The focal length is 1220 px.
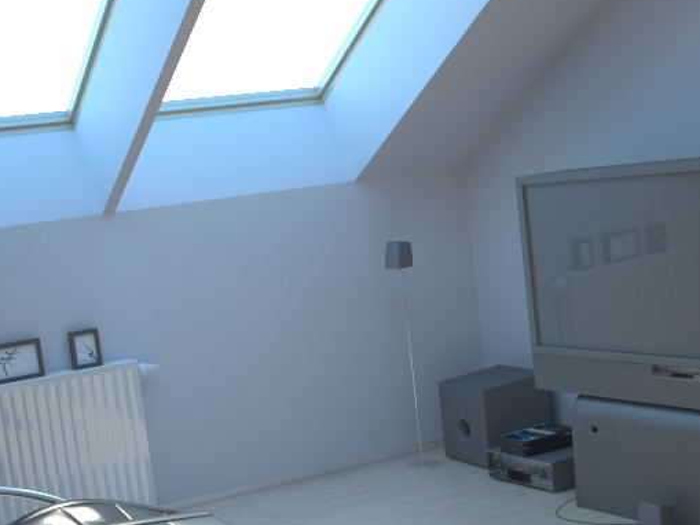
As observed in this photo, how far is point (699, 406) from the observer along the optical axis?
15.7ft

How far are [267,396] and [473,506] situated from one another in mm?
1272

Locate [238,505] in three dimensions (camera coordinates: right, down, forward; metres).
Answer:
(-0.55, 1.20, 5.94)

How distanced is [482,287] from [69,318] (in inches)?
91.2

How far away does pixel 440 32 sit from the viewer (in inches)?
219

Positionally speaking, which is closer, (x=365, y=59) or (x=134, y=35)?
(x=134, y=35)

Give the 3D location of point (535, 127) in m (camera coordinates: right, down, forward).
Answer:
(0.91, -0.67, 6.18)

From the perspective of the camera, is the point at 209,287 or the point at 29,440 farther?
the point at 209,287

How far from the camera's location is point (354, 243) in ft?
21.1

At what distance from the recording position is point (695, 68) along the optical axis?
5224mm

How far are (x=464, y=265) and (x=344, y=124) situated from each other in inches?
41.0

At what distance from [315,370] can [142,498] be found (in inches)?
45.5

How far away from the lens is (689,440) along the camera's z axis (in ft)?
15.7

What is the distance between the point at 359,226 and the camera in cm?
645

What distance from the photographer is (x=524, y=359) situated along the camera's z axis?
6.52 metres

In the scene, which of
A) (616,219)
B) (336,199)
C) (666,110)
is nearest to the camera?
(616,219)

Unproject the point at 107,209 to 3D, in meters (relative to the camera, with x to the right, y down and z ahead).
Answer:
(-1.15, -0.25, 5.75)

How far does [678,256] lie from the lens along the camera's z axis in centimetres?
478

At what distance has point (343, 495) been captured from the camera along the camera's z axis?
19.4ft

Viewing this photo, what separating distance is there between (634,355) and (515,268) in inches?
60.4

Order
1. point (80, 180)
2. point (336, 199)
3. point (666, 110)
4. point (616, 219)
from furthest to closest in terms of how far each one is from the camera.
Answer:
1. point (336, 199)
2. point (80, 180)
3. point (666, 110)
4. point (616, 219)

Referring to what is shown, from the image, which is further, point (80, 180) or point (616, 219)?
point (80, 180)

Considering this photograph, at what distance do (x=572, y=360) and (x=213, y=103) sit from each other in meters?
2.31
